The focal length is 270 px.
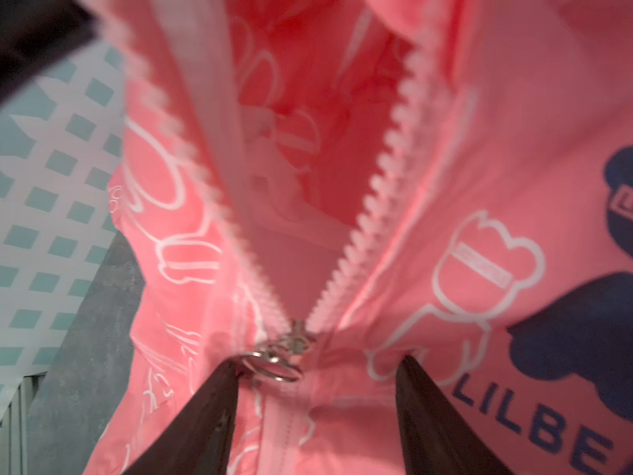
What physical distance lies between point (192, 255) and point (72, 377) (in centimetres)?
42.0

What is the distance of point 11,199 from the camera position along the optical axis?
376mm

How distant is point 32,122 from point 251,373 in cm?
51.4

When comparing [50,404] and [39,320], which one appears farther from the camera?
[39,320]

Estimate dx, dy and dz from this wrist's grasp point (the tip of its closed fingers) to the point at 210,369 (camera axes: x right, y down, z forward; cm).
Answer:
(-4.0, -0.1, 0.6)

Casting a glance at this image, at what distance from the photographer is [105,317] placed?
347 mm

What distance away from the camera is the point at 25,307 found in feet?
1.380

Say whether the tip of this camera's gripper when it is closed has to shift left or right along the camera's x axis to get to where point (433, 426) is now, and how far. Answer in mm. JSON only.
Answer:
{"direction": "right", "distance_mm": 31}

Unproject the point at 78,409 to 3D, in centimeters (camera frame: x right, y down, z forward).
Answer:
(-28.0, 18.8, 31.3)

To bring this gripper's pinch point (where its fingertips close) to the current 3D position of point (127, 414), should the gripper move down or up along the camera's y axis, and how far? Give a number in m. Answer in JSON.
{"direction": "down", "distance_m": 0.095}

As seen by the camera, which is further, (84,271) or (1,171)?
(84,271)

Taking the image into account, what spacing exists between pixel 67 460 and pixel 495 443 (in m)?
0.420

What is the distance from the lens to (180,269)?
87 millimetres

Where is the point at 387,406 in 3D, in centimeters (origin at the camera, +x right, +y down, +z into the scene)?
(2.8, 6.2, 10.6)

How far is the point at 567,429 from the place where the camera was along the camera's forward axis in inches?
3.63

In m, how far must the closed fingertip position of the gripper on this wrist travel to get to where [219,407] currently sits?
0.033

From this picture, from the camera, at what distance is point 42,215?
1.329 feet

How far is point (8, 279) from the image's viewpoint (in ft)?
1.304

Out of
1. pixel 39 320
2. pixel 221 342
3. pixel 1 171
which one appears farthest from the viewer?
pixel 39 320

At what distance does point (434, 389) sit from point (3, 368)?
655 mm

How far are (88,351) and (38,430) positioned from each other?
4.83 inches

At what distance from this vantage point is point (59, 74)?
38.3 cm

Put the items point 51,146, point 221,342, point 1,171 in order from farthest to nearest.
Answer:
1. point 51,146
2. point 1,171
3. point 221,342

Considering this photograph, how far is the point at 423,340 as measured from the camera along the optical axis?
10.0 centimetres

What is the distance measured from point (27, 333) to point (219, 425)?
572 mm

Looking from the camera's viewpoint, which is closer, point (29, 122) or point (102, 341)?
point (102, 341)

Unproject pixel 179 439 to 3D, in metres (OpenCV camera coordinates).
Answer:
(-0.033, 0.045, 0.064)
